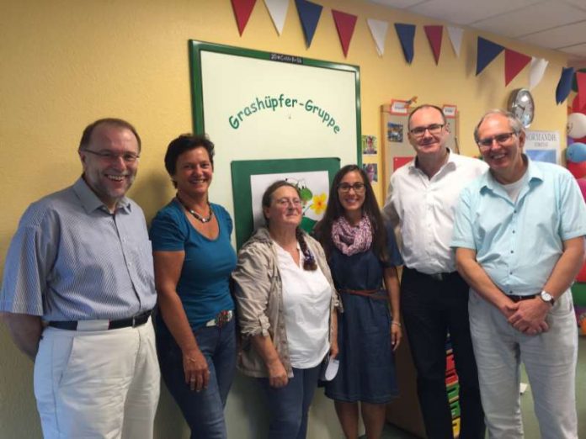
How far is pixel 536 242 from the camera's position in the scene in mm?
1622

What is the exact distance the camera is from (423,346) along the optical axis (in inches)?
78.2

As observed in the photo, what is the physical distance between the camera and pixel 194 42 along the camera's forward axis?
5.90 ft

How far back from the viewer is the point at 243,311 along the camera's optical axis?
5.64 ft

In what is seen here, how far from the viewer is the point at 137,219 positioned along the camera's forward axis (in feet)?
4.79

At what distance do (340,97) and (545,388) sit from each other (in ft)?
5.35

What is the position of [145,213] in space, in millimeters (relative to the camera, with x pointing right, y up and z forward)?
(-586, 25, 1729)

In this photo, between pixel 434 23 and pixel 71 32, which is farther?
pixel 434 23

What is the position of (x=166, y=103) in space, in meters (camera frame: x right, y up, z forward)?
(-0.51, 0.47, 1.76)

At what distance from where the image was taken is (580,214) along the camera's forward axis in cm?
160

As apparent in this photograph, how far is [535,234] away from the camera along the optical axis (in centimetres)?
163

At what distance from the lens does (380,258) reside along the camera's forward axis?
6.59ft

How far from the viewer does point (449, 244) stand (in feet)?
6.07

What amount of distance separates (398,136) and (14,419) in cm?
232

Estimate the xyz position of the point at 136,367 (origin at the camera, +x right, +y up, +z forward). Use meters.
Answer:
(-0.49, -0.46, 1.36)

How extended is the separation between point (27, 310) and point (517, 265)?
1.63 metres

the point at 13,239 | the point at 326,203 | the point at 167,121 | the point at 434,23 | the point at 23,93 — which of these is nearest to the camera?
the point at 13,239

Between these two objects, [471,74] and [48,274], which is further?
[471,74]

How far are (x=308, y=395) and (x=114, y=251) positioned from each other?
1.08 metres

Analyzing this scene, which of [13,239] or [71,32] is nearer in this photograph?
[13,239]

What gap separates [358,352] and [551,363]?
0.77m

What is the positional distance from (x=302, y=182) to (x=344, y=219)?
0.30 meters

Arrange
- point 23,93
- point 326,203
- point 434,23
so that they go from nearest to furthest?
point 23,93, point 326,203, point 434,23
